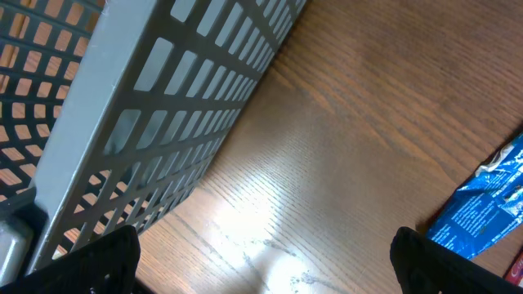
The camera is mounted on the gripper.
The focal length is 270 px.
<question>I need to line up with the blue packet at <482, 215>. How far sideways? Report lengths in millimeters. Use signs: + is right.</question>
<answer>230</answer>
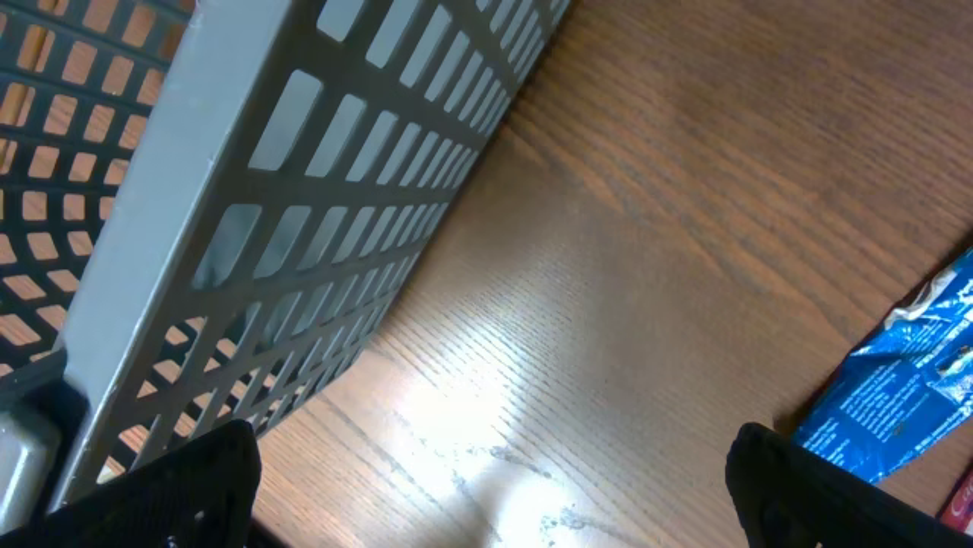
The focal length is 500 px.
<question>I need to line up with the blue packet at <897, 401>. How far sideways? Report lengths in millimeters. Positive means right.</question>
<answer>230</answer>
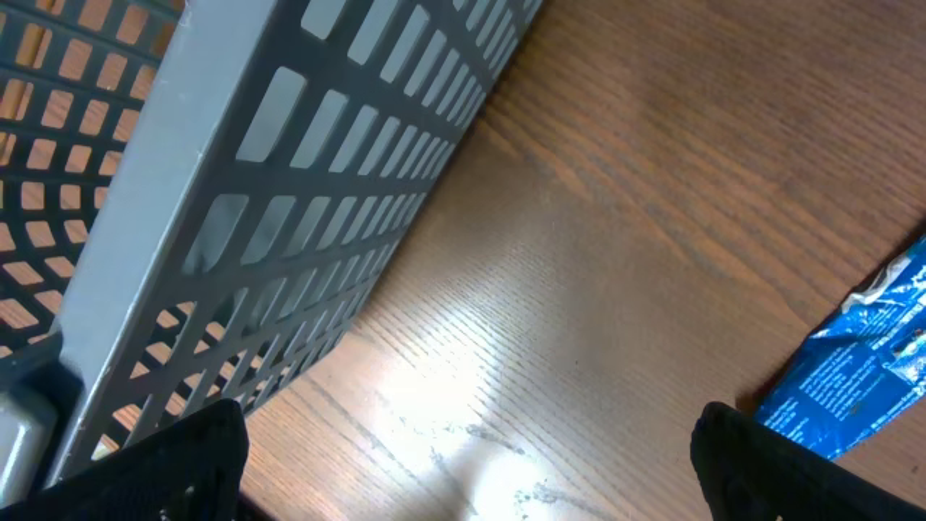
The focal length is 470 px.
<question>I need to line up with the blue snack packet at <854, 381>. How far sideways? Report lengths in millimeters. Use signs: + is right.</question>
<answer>229</answer>
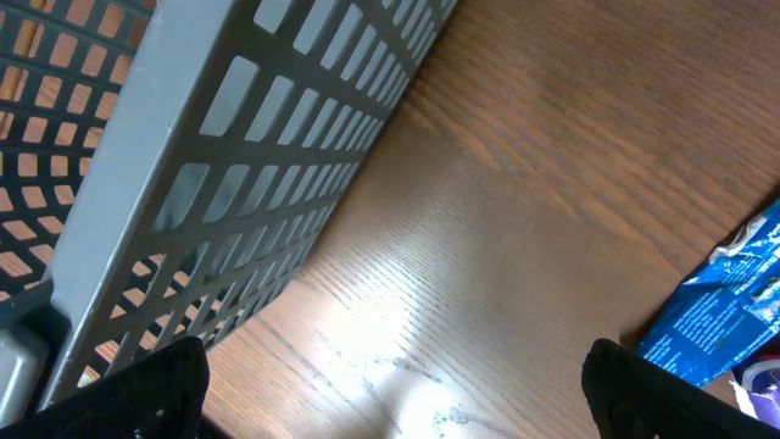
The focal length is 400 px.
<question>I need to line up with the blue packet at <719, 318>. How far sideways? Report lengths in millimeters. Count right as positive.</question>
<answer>229</answer>
